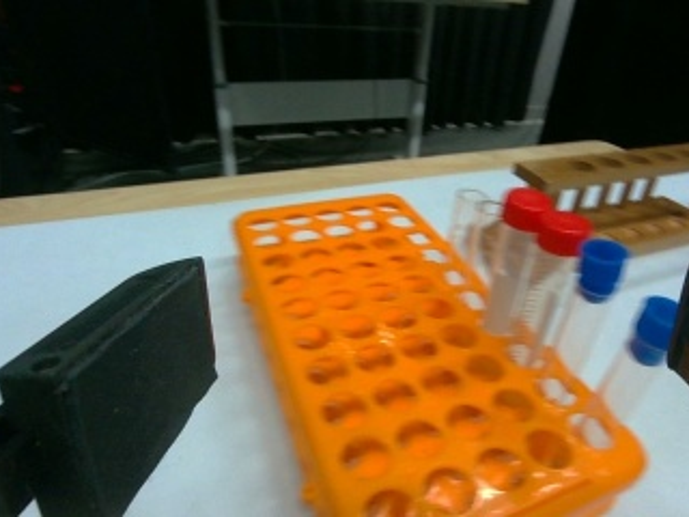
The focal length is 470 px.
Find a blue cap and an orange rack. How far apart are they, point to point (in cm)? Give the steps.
Blue cap: at (603, 253), depth ≈ 17.0 cm
Orange rack: at (431, 436), depth ≈ 18.5 cm
Offset in the image plane ≈ 9.5 cm
Depth offset = 18.5 − 17.0 = 1.5 cm
Total distance = √(offset in the image plane² + depth offset²) = √(9.5² + 1.5²) = 9.6 cm
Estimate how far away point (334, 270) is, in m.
0.27
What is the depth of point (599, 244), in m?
0.17
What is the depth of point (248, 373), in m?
0.26
